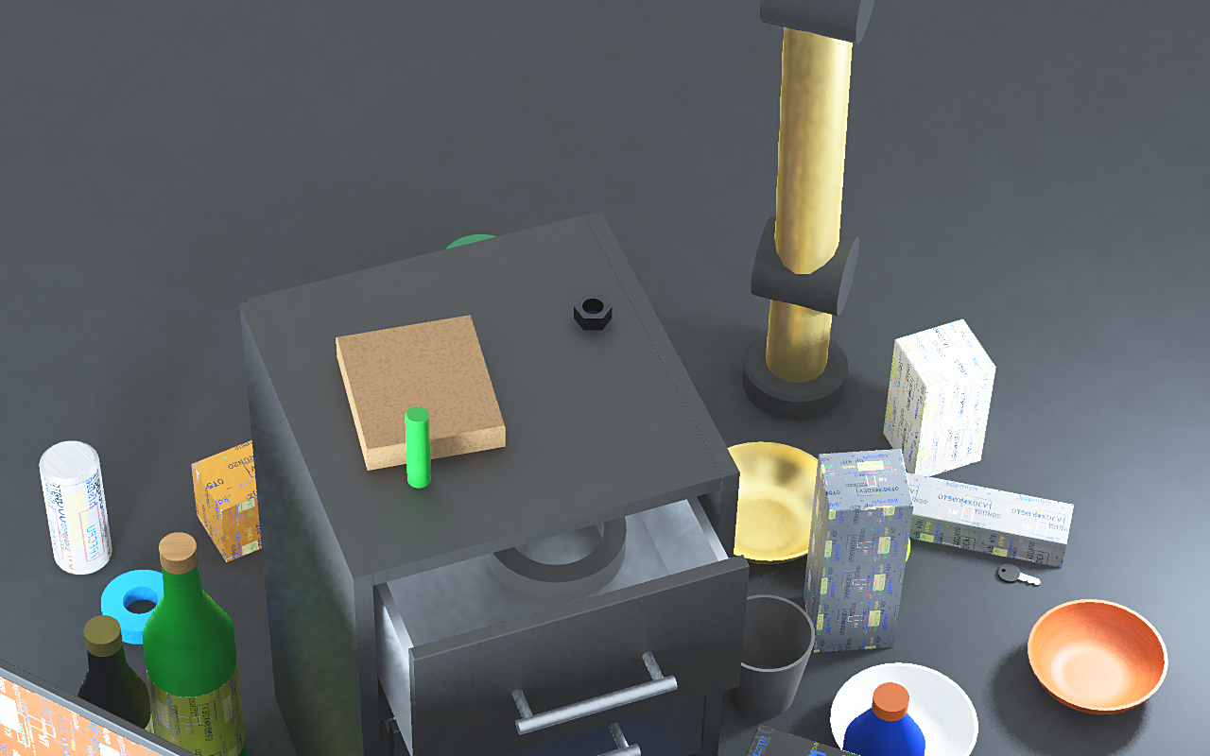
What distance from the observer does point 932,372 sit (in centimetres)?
295.6

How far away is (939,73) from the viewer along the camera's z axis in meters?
3.434

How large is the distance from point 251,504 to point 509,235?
507 millimetres

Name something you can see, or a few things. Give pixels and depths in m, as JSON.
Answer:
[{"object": "box", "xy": [939, 399], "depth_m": 2.963}]

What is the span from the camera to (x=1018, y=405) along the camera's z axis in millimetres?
3110

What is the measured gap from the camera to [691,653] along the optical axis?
94.02 inches

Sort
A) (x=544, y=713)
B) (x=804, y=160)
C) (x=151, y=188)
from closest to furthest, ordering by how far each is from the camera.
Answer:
(x=544, y=713) → (x=804, y=160) → (x=151, y=188)

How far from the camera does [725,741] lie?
111.46 inches

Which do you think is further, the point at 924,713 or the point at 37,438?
the point at 37,438

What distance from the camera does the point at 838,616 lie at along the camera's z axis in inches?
112.74

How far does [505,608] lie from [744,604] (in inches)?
8.56

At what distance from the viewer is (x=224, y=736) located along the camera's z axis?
2.723 m

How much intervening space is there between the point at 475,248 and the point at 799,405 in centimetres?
62.8

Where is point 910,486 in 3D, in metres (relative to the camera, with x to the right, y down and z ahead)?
(0.286, 0.101, 2.990)

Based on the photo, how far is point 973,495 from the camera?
298.3 centimetres

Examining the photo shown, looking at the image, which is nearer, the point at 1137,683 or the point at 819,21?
the point at 819,21

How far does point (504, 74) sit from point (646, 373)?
1040 mm

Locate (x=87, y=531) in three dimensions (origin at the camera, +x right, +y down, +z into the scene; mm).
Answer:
(-469, 139, 2897)
